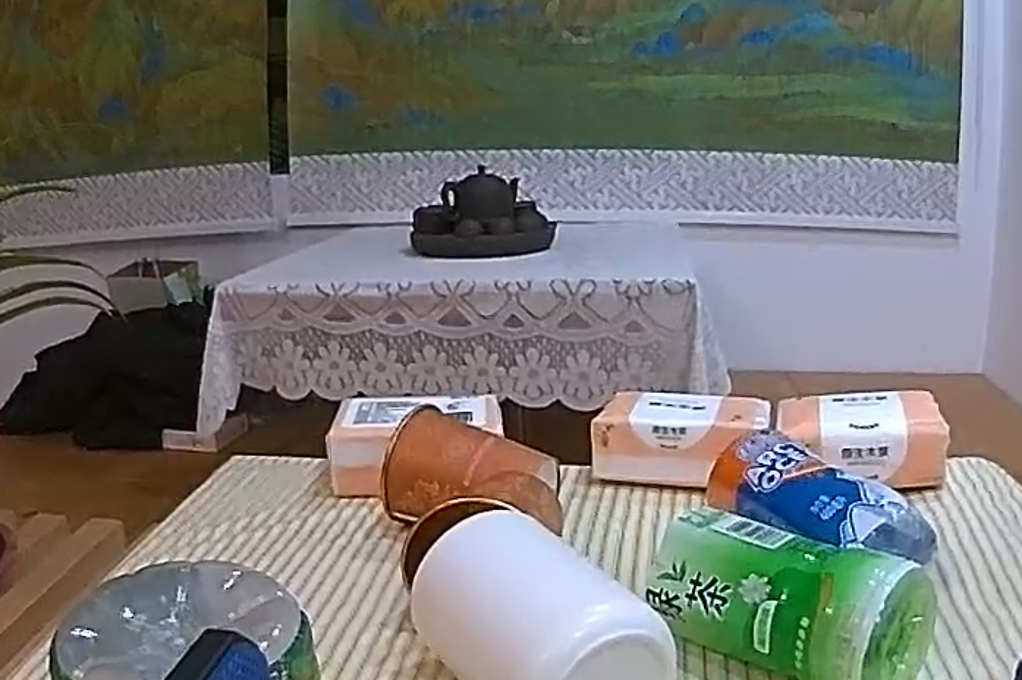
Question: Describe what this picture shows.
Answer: Cups, drink bottles and tissue packs lie on a striped surface, with a dark tea set on a lace-covered table behind them and landscape pictures on the wall.

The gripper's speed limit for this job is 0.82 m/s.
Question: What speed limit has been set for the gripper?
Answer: 0.82 m/s

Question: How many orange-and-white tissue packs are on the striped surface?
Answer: There are three orange-and-white tissue packs.

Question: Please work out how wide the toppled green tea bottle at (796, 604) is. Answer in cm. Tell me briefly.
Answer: It measures about 5.9 cm.

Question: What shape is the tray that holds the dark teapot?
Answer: The tray is rounded, with a low raised rim.

